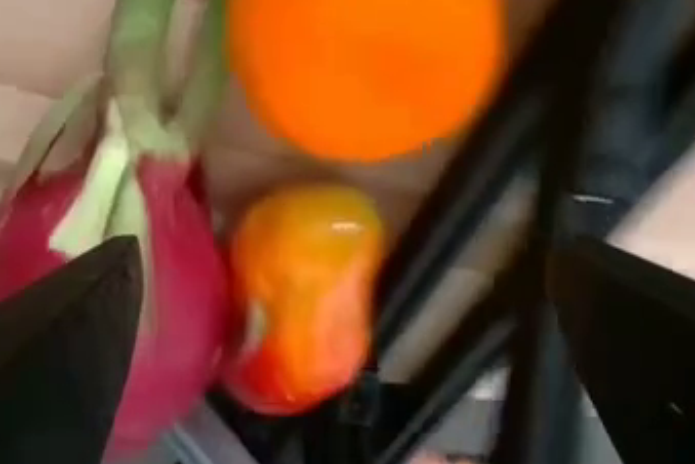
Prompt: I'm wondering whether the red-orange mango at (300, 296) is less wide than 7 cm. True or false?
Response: True.

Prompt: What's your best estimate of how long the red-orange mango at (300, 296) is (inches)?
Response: Approx. 3.5 in.

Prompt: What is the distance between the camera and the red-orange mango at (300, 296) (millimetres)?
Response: Approx. 242 mm.

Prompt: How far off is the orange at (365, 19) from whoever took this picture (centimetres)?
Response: Approx. 17.4 cm.

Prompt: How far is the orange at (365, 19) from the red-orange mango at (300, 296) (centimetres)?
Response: Approx. 11.3 cm.

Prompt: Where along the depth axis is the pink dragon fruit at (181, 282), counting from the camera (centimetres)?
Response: Approx. 21.5 cm.

